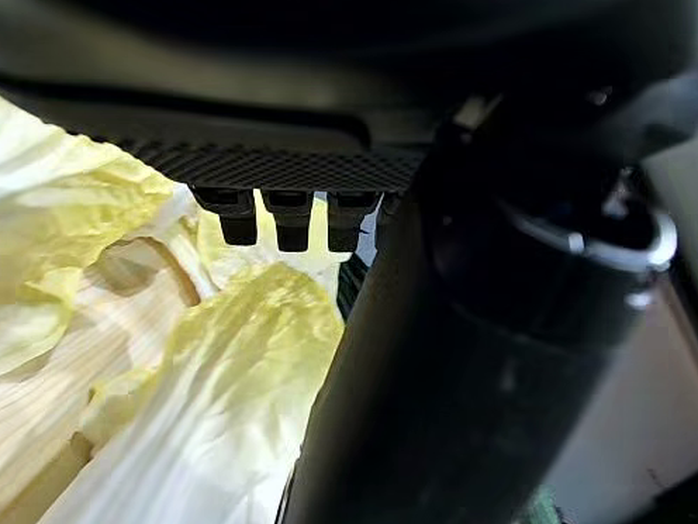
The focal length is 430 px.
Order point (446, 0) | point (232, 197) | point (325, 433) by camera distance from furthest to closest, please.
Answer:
point (232, 197) → point (325, 433) → point (446, 0)

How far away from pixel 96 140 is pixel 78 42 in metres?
0.022

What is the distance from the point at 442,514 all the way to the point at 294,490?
1.14 inches

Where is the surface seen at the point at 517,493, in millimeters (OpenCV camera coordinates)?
(24, 33, 60)

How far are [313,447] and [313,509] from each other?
1.0 cm

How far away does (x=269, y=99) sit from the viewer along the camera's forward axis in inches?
2.15

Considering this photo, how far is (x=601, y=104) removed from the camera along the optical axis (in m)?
0.051

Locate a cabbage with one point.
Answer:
(182, 465)

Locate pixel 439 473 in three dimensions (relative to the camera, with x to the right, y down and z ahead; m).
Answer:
(0.013, 0.030, 0.058)

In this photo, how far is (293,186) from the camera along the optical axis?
0.084m

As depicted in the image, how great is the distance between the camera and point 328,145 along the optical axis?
2.55 inches

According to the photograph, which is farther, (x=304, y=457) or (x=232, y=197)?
(x=232, y=197)

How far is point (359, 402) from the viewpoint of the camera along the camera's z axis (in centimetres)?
6.0

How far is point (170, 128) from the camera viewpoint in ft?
0.203

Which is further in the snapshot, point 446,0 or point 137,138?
point 137,138

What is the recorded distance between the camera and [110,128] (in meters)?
0.063

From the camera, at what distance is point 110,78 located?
0.171 feet

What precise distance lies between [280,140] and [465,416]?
0.153ft
